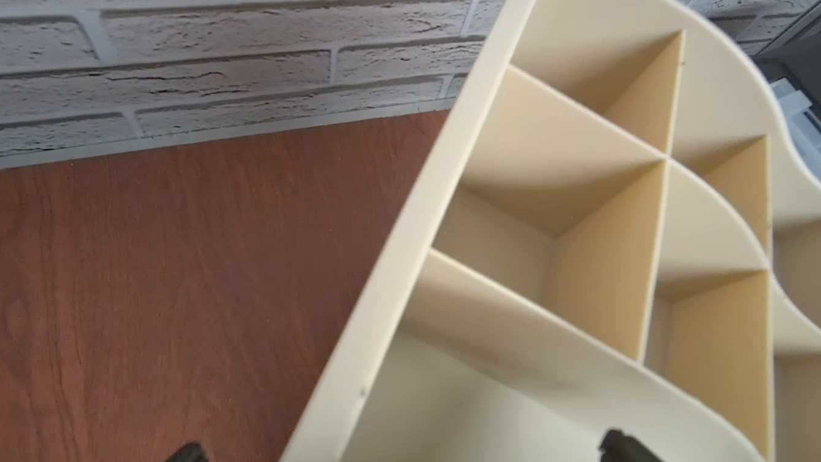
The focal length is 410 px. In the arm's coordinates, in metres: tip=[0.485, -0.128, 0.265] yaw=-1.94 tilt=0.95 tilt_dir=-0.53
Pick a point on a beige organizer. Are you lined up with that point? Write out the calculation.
Beige organizer: at (563, 147)
Where the gripper would land if lowered straight down: (341, 445)
Gap right in the picture: about 0.050 m
Gap up in the picture: about 0.082 m
Picture right, in the arm's axes = (cos(yaw), sin(yaw)) = (cos(-1.94), sin(-1.94)) = (-0.361, -0.933)
Picture up, in the arm's axes = (-sin(yaw), cos(yaw)) = (0.933, -0.361)
Move = gap right * picture right + gap up * picture up = 0.050 * (-0.361, -0.933) + 0.082 * (0.933, -0.361) = (0.058, -0.076) m
Goal = tip + move = (0.485, -0.128) + (0.058, -0.076) = (0.543, -0.204) m
Length of the move = sqrt(0.058^2 + (-0.076)^2) = 0.096 m
Lined up (within 0.02 m)? 0.096 >= 0.02, so no
